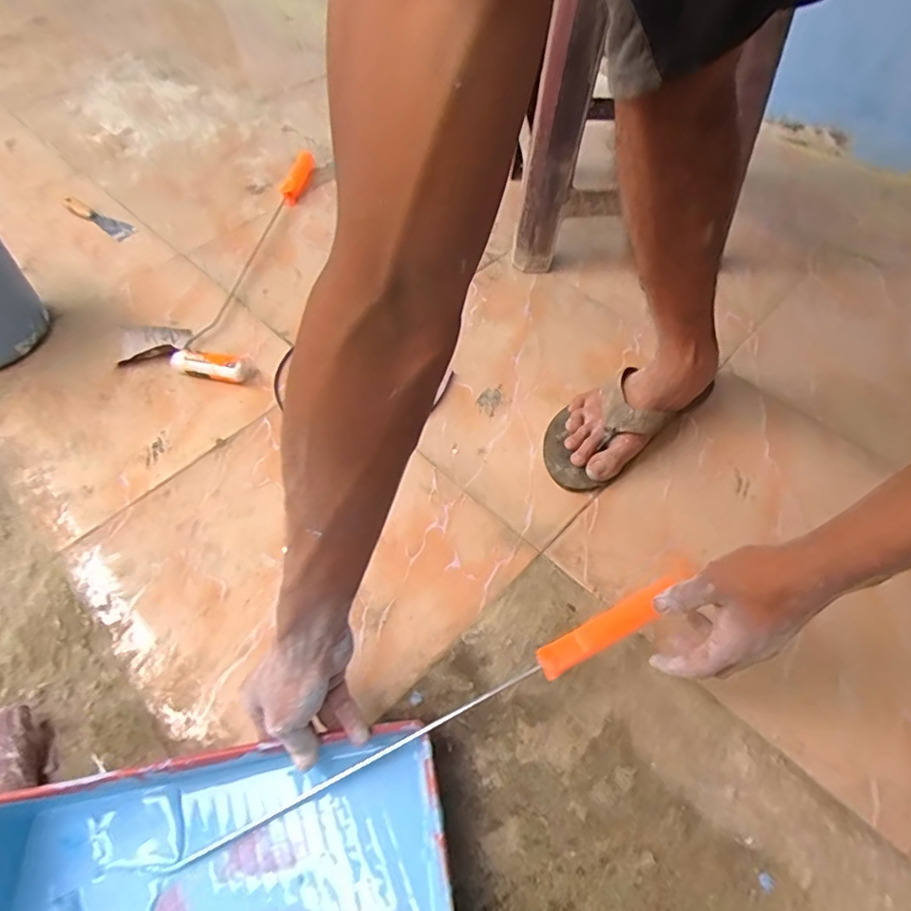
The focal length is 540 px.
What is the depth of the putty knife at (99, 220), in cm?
102.2
